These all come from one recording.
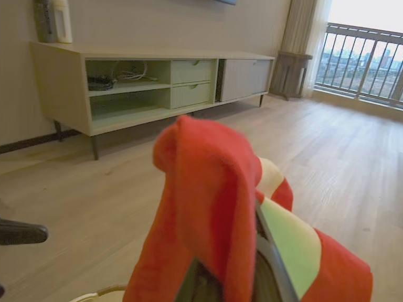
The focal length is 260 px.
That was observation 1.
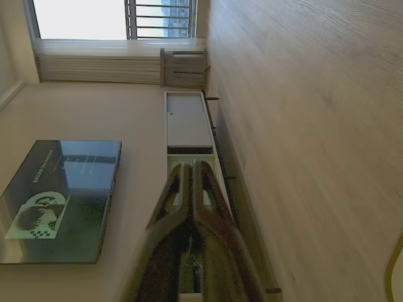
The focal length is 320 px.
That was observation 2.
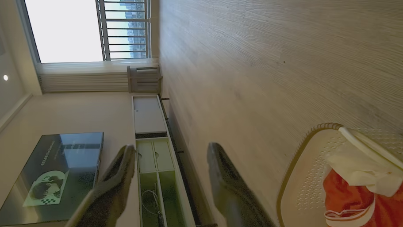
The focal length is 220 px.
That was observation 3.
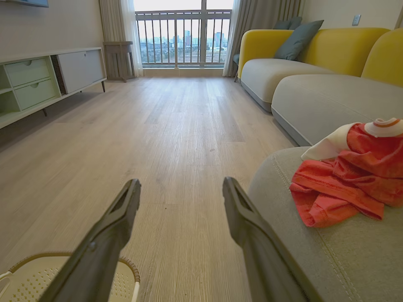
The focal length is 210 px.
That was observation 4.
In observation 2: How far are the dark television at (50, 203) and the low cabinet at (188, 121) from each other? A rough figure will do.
1.1m.
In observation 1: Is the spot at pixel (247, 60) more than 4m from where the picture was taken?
No.
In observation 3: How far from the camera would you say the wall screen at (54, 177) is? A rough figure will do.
1.9m.
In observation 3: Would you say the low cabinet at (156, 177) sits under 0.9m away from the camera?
No.
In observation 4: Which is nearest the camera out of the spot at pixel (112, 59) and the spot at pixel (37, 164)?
The spot at pixel (37, 164).
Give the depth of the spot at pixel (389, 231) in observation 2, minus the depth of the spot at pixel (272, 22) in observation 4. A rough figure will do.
-2.8m.
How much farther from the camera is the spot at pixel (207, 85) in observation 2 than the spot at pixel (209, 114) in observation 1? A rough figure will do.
1.5m.
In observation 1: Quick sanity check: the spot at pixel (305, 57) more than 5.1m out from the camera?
No.
